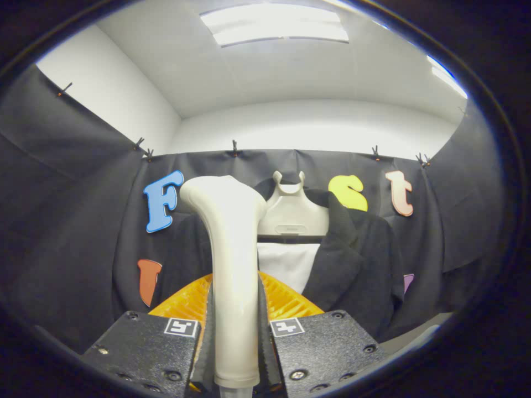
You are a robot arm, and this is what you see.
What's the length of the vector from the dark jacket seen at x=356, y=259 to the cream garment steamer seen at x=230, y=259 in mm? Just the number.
189
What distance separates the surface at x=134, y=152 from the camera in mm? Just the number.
809
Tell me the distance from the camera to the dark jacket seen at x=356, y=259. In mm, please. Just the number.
212
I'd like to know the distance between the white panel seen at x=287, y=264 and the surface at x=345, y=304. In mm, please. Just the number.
112
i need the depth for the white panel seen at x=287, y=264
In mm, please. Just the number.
225
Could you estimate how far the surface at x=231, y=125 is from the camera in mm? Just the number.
1591
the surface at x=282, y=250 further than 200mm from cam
Yes.
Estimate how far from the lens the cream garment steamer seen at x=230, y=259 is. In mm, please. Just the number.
112
